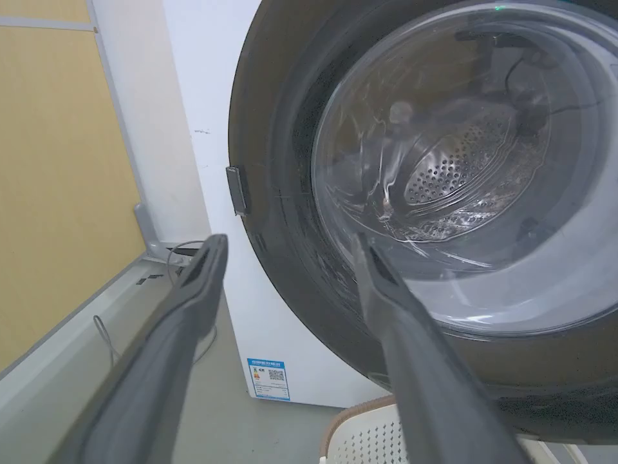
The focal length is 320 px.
The picture puts point (476, 205) at a depth of 40.5 cm.
Seen from the camera, point (550, 67) lies at a depth of 31.0 cm.
The range offset of point (153, 100) beyond point (24, 98) is 22.9 cm.
The range from the camera to point (197, 419) is 61.1 cm.
The estimated depth of point (20, 390) from the camera is 68.8 cm.
The actual distance between point (550, 67) and point (24, 98) is close to 95.6 cm.
From the viewpoint of this photo, point (326, 173) is 39.2 cm away.
The direct distance between point (153, 100) and point (197, 419) works out to 83.2 cm.
